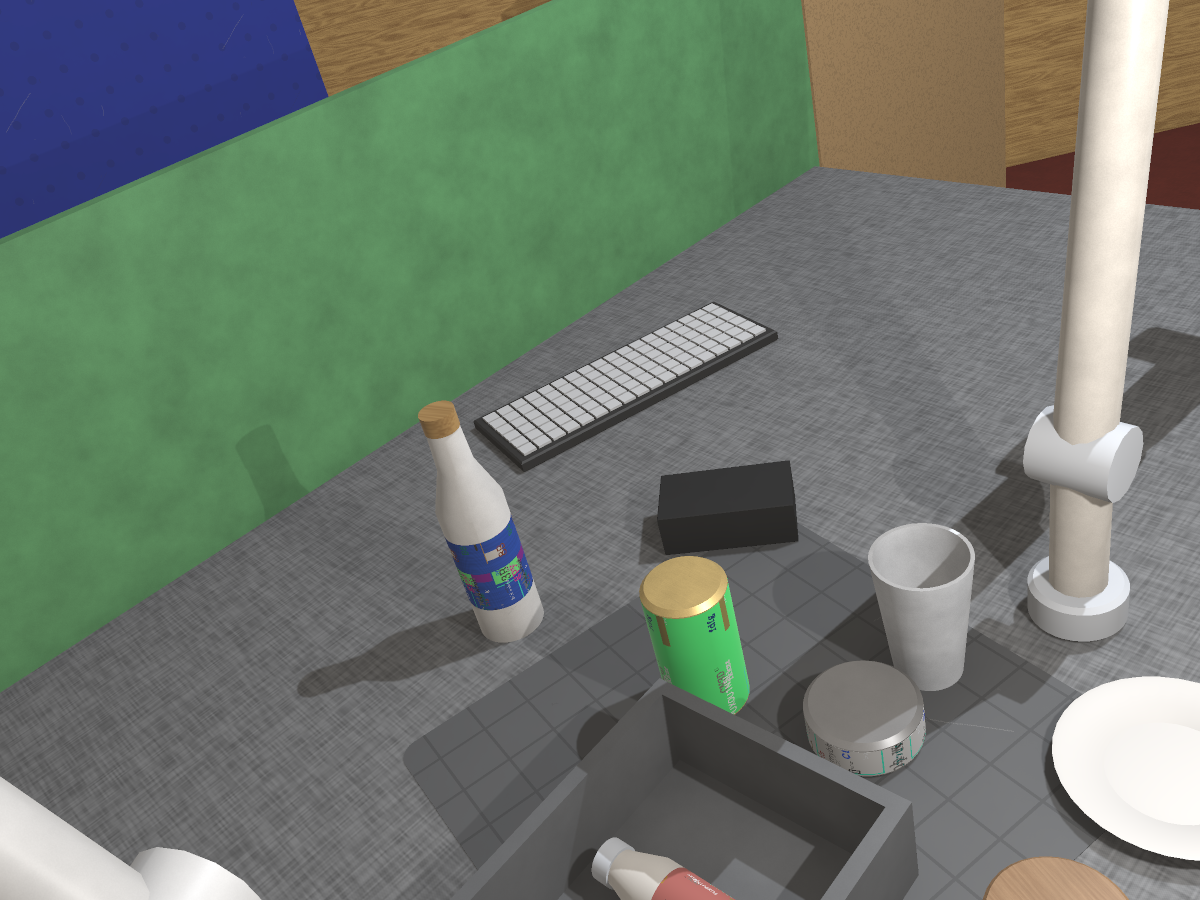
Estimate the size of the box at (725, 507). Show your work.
Physical size ≈ 12.5 cm
Edge pixels: (657, 515), (794, 500)
Size in the image = √((794 − 657)² + (515 − 500)²) = 138 px
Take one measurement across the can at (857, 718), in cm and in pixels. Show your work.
Physical size ≈ 8.2 cm
Edge pixels: (805, 724), (923, 712)
Size in the image = √((923 − 805)² + (724 − 712)²) = 119 px
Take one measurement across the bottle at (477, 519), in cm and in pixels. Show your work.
Physical size ≈ 5.7 cm
Edge pixels: (443, 532), (508, 509)
Size in the image = √((508 − 443)² + (532 − 509)²) = 69 px
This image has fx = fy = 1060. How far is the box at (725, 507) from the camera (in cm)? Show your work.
Depth = focal length × physical size / size in the image = 1060 × 12.5 / 138 = 96.0 cm
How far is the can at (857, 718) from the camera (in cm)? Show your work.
Depth = focal length × physical size / size in the image = 1060 × 8.2 / 119 = 73.0 cm
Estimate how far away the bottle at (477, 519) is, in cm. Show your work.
Depth = focal length × physical size / size in the image = 1060 × 5.7 / 69 = 87.6 cm
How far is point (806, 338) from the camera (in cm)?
126.9
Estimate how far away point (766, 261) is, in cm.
146.4
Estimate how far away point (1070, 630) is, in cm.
79.9
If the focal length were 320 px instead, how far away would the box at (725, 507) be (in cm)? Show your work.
Depth = focal length × physical size / size in the image = 320 × 12.5 / 138 = 29.0 cm
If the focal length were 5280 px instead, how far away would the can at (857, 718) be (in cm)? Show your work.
Depth = focal length × physical size / size in the image = 5280 × 8.2 / 119 = 363.8 cm
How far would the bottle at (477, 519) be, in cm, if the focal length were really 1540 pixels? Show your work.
Depth = focal length × physical size / size in the image = 1540 × 5.7 / 69 = 127.2 cm
